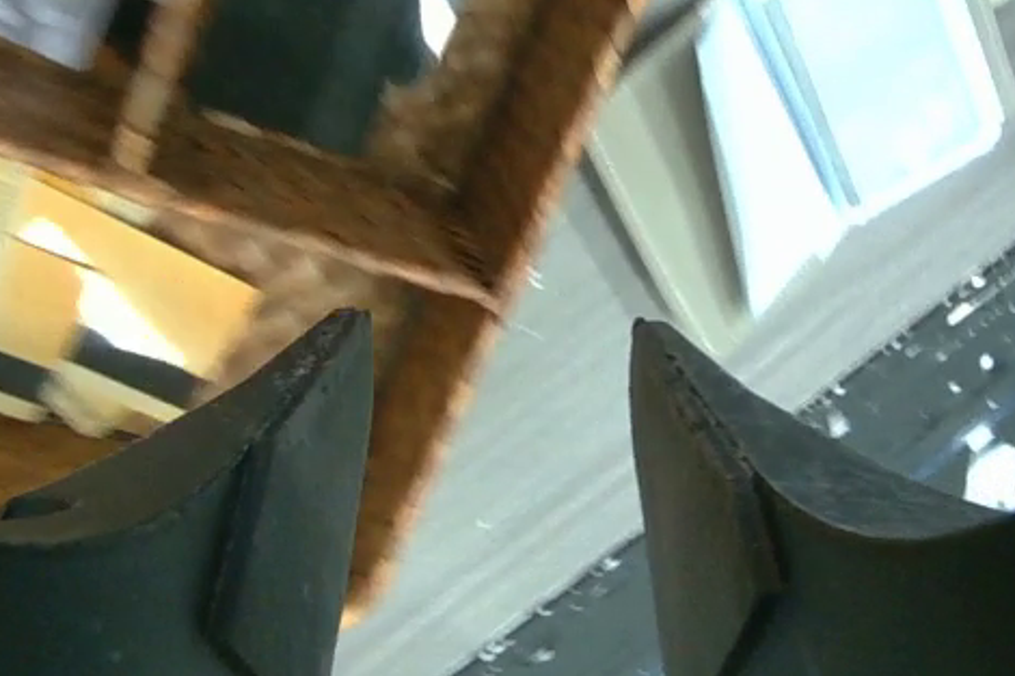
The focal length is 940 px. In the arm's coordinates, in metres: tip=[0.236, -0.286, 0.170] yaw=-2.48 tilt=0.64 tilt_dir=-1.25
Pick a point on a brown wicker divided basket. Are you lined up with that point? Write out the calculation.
Brown wicker divided basket: pixel (394, 234)
Spot straight below the gripper: (386, 154)
Offset right in the image ≈ -0.004 m
Offset up in the image ≈ -0.011 m
Image right, in the arm's axes = (cos(yaw), sin(yaw)) = (cos(-2.48), sin(-2.48)) = (-0.789, -0.614)
Image up, in the arm's axes = (-sin(yaw), cos(yaw)) = (0.614, -0.789)
Move = offset right × image right + offset up × image up = -0.004 × (-0.789, -0.614) + (-0.011) × (0.614, -0.789) = (-0.004, 0.011) m
New position = tip + move = (0.236, -0.286) + (-0.004, 0.011) = (0.232, -0.275) m
Distance to move = √((-0.004)² + 0.011²) = 0.012 m
Lined up (within 0.02 m)? 0.012 < 0.02, so yes
